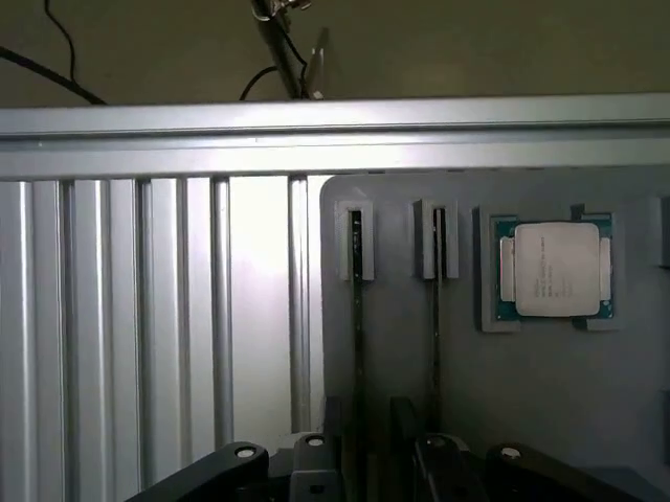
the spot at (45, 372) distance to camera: 21.1 centimetres
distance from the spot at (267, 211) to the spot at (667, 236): 19.0 centimetres
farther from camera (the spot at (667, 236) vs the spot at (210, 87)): the spot at (210, 87)
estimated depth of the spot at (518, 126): 20.5 centimetres
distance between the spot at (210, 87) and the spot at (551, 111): 105.0 centimetres
